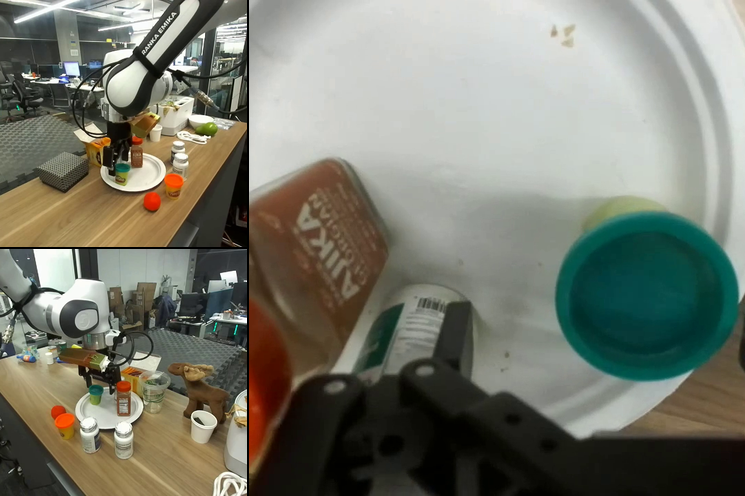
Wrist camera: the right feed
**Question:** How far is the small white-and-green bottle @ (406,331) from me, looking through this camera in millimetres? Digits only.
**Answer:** 160

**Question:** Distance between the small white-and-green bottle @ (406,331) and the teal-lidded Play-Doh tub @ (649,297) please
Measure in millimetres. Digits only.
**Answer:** 76

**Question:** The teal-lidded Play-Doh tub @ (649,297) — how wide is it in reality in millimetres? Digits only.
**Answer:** 53

